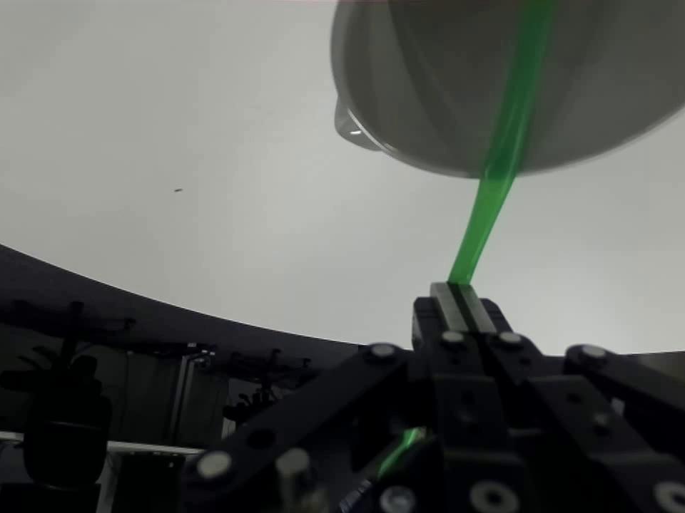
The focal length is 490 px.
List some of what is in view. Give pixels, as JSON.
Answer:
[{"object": "straw", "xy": [484, 214]}]

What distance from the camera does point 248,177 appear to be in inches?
13.36

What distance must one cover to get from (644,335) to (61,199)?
651 mm

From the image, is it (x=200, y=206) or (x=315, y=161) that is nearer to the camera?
(x=315, y=161)

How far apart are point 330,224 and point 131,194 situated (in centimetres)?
15.0

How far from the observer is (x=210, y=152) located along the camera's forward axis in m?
0.317

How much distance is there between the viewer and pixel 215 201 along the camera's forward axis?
36.9cm

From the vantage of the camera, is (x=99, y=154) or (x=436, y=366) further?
(x=99, y=154)

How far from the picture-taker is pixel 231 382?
439.0 centimetres

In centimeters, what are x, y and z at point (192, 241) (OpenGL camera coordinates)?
(-13.2, 1.3, -43.4)

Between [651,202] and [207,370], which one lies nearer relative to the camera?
[651,202]

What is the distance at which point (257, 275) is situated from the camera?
49.3 centimetres

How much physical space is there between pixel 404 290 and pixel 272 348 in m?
3.283

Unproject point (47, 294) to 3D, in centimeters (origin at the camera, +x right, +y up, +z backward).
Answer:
(-168.2, -21.9, -284.1)

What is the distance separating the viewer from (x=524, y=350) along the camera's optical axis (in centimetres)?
12.2

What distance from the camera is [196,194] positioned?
362 millimetres

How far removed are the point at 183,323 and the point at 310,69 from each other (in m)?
3.210

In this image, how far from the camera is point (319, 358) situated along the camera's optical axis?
3876mm
